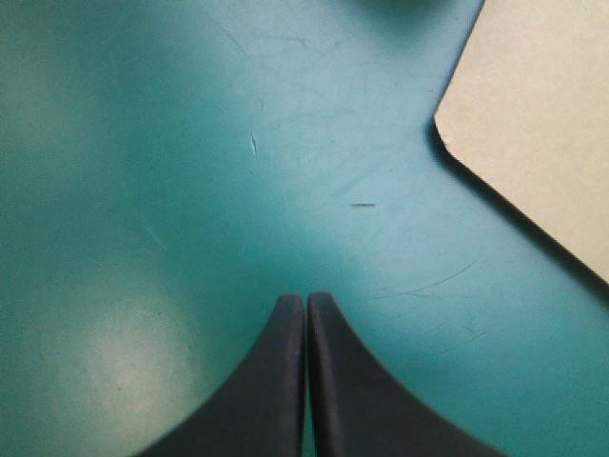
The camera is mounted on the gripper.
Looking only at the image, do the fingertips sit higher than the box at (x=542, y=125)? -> No.
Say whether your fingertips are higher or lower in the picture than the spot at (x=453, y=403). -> The fingertips are higher in the picture.
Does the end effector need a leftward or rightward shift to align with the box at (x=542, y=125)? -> Right.
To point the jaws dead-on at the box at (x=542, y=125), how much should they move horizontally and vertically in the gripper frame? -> Move 94 mm right and 35 mm up.
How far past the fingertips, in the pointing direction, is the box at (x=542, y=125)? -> Around 84 mm forward.
